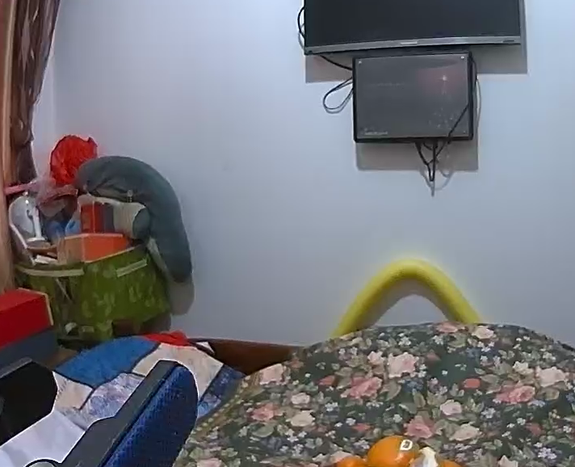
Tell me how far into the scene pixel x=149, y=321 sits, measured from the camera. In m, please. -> Approx. 2.024 m
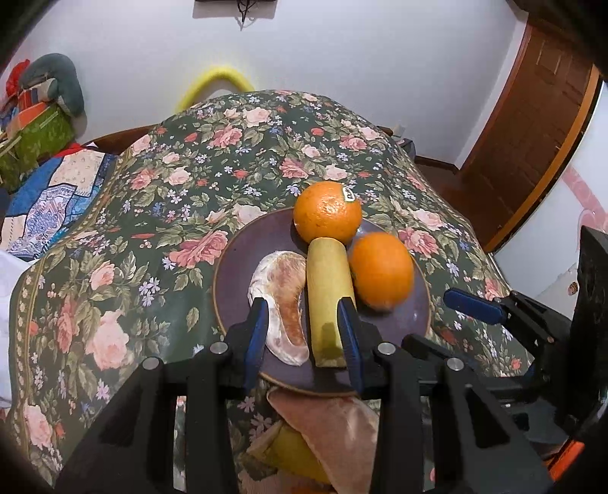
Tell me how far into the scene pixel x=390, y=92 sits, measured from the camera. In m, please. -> Approx. 1.239 m
